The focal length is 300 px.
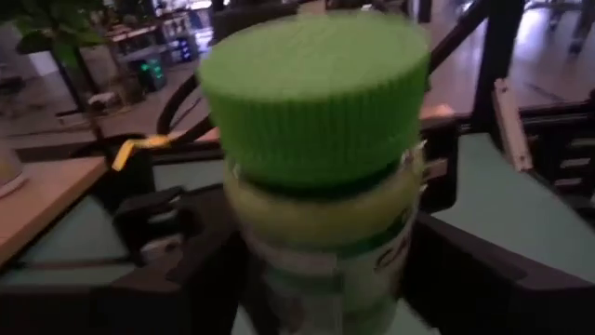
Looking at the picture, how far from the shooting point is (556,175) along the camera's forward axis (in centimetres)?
56.6

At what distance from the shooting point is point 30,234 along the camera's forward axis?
228mm

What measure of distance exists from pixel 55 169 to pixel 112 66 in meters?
4.543

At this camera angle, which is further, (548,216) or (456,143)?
(548,216)

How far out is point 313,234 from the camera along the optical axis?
0.196 feet

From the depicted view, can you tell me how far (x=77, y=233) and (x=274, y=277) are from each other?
19.58 inches

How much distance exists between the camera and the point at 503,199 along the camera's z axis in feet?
1.286

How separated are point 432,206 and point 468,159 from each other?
0.351m

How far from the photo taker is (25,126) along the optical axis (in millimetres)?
3424

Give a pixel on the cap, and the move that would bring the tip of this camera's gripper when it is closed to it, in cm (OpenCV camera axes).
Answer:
[311, 93], offset (-0.8, -3.1, -6.3)

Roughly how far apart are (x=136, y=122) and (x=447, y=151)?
144.91 inches

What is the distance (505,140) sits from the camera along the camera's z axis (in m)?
0.478

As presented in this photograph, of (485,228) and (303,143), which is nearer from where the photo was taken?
(303,143)

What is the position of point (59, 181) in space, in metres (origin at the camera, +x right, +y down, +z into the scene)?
(-0.225, 0.011, 0.279)

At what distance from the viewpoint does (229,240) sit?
8.1cm

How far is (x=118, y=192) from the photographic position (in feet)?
1.453

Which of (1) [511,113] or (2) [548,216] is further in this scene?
(1) [511,113]

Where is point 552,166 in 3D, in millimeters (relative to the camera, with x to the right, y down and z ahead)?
(475, -8, 560)
